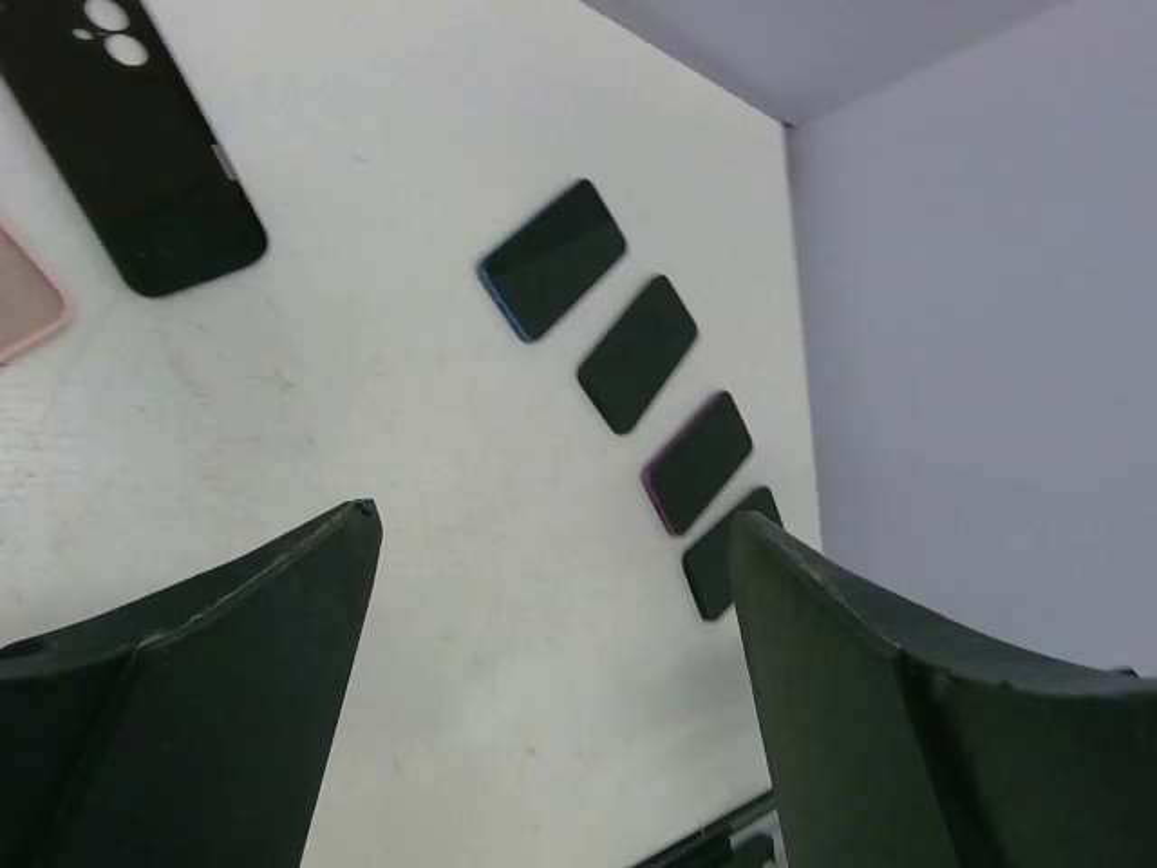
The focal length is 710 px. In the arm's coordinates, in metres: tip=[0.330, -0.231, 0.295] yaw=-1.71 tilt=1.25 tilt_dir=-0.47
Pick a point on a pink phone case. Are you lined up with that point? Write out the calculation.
Pink phone case: at (33, 306)
Spot straight below the gripper: (173, 566)
Error right in the image ≈ -0.073 m
Error up in the image ≈ 0.111 m
Image right, in the arm's axes = (cos(yaw), sin(yaw)) = (cos(-1.71), sin(-1.71)) = (-0.139, -0.990)
Image up, in the arm's axes = (-sin(yaw), cos(yaw)) = (0.990, -0.139)
Move = error right × image right + error up × image up = -0.073 × (-0.139, -0.990) + 0.111 × (0.990, -0.139) = (0.120, 0.057) m
Target = tip + move = (0.330, -0.231) + (0.120, 0.057) = (0.450, -0.174) m
Length of the move = √(0.120² + 0.057²) = 0.133 m
Lined up (within 0.02 m)? 0.133 ≥ 0.02, so no
